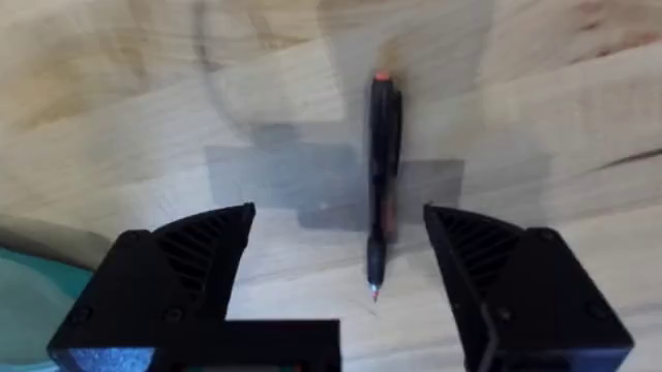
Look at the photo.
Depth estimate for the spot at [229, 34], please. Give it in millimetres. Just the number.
184
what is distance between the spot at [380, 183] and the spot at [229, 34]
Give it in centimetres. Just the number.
10.9
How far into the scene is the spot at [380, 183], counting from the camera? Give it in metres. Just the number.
0.210
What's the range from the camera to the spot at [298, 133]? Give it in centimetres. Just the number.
20.8
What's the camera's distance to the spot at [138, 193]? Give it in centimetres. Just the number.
23.0
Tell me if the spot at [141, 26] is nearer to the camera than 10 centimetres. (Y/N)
N
